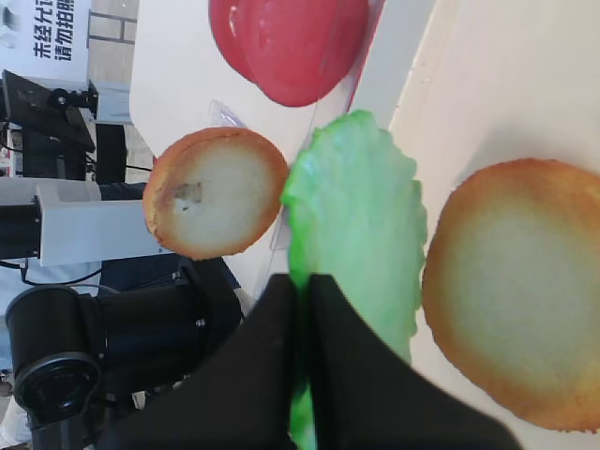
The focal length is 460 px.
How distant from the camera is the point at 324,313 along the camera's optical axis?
0.10 meters

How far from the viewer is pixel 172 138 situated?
1.694 feet

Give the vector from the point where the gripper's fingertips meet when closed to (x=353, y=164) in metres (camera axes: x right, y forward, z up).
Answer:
(0.017, 0.026, 0.040)

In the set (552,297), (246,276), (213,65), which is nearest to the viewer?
(552,297)

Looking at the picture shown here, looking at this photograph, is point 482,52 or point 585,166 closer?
point 585,166

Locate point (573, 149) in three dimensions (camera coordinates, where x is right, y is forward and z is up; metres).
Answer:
(0.101, 0.172, 0.023)

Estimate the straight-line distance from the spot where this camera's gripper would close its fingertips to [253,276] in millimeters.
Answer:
265

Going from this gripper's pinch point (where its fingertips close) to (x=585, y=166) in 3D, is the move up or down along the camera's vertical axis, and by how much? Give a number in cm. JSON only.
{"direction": "up", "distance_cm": 4.1}

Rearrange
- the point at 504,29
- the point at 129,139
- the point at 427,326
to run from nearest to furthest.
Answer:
the point at 504,29
the point at 427,326
the point at 129,139

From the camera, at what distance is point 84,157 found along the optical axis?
7.866ft

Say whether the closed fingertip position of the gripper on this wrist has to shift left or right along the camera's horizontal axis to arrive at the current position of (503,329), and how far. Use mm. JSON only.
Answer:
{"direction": "right", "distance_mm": 79}

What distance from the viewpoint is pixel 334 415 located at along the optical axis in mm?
60

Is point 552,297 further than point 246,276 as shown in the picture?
No

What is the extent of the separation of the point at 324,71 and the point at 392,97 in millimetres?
38

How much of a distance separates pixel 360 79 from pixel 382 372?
18.2 centimetres

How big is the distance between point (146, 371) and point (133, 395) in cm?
3.2

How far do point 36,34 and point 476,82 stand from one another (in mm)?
2497

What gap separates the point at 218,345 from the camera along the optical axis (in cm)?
43.8

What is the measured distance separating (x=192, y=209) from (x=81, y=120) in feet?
3.06

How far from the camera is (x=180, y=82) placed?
0.49 metres

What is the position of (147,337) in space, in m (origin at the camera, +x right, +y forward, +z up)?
(-0.139, 0.412, -0.113)

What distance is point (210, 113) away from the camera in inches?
16.90

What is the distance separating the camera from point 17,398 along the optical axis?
0.35 metres

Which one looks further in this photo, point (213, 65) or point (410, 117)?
point (213, 65)

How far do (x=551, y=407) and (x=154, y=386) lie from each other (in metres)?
0.37

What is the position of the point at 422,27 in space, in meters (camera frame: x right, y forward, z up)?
(0.058, 0.222, 0.088)

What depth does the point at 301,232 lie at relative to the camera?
0.396 feet
